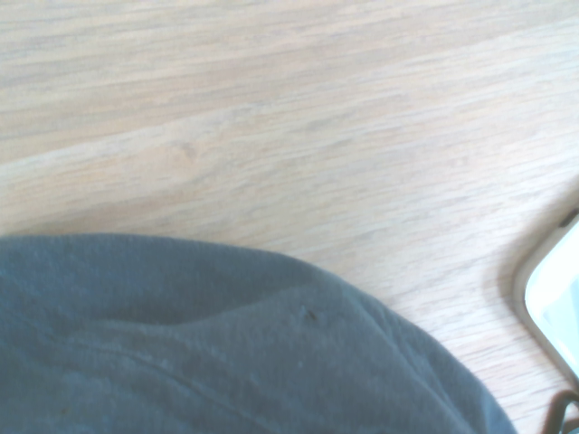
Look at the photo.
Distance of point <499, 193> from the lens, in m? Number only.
0.187
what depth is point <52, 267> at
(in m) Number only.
0.151
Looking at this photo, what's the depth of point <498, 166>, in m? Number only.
0.186
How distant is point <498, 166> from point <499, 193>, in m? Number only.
0.009
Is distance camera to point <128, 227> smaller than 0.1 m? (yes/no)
no
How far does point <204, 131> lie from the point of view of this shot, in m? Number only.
0.165
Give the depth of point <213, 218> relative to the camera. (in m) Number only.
0.167
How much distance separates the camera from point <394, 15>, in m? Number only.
0.174
